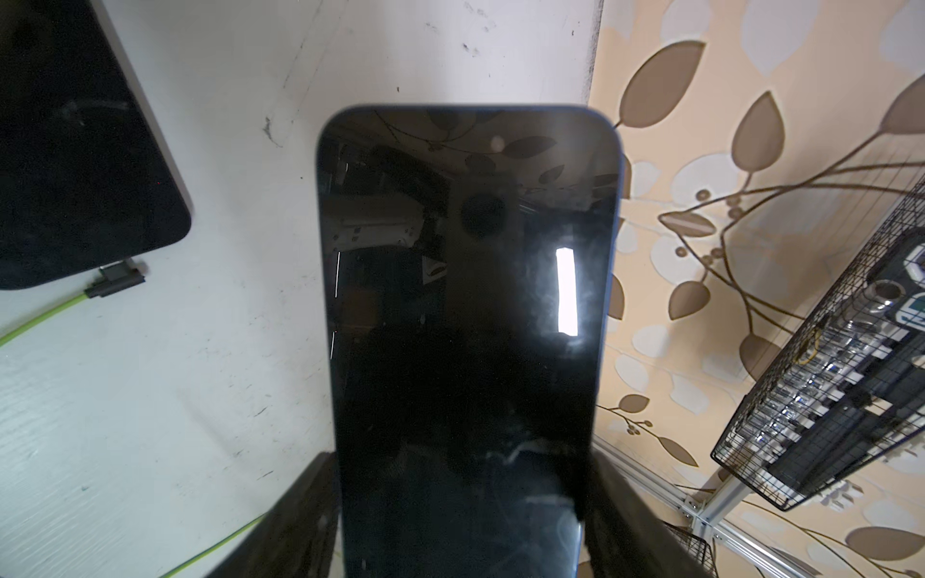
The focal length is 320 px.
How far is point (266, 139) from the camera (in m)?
0.180
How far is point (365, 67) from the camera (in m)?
0.208
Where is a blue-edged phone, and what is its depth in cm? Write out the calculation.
Position in the image: (466, 310)
Opposite edges: (327, 341), (603, 341)
Span in the image = 603 - 327 = 276 px
True span ≈ 7.2 cm
Distance from the camera = focal length · true span / span in the image = 320 · 7.2 / 276 = 8.3 cm
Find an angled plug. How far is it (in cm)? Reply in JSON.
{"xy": [115, 280], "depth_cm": 14.9}
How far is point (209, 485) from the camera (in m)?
0.224
